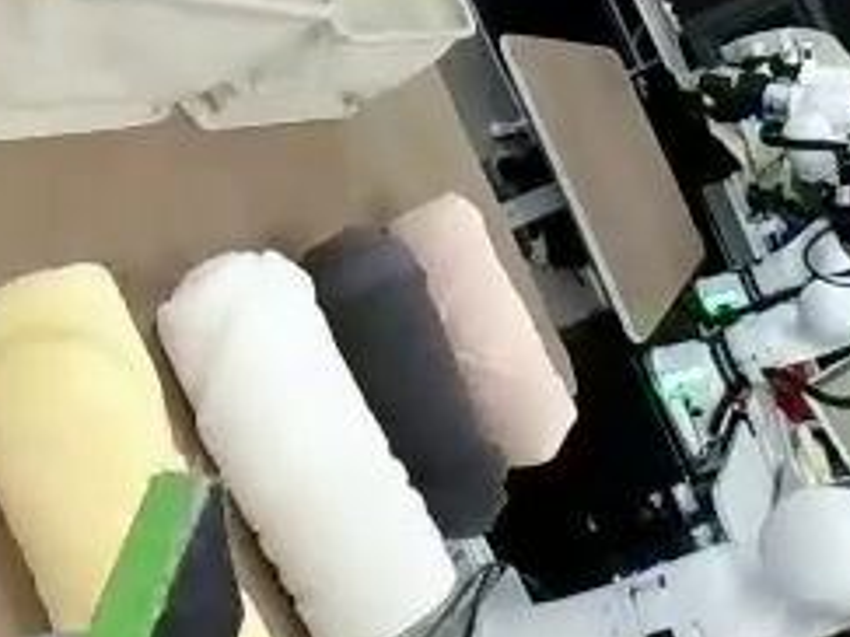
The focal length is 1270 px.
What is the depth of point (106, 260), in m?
0.614
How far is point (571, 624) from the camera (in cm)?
109.2
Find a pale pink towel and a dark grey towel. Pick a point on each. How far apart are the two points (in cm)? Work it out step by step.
Pale pink towel: pixel (522, 407), depth: about 94.4 cm
Dark grey towel: pixel (369, 278), depth: about 77.1 cm
Offset across the image: about 14.7 cm
Depth offset = 94.4 - 77.1 = 17.3 cm
Total distance = sqrt(offset across the image^2 + depth offset^2) = sqrt(14.7^2 + 17.3^2) = 22.7 cm
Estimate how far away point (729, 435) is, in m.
2.212
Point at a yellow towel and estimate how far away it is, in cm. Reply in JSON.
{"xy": [57, 390], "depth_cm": 44.0}
